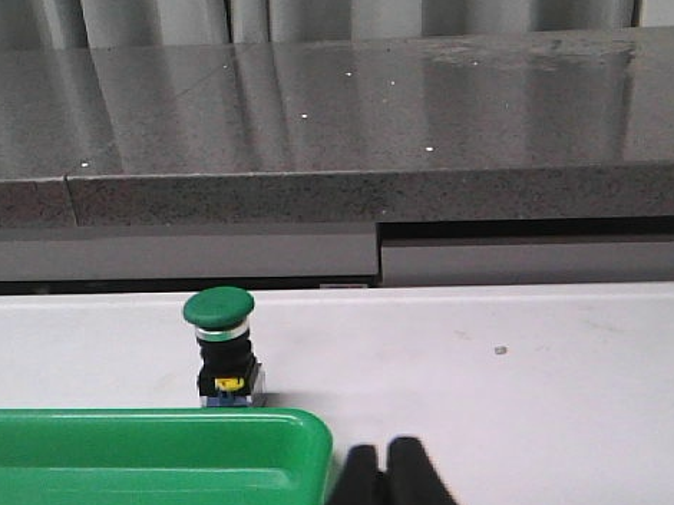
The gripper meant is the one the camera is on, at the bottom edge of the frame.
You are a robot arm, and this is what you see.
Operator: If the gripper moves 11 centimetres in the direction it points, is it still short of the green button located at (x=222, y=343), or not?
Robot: Yes.
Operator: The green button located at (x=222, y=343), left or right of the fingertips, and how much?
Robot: 8.8 centimetres left or so.
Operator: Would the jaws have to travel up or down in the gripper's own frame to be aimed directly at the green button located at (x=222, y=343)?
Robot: Go down.
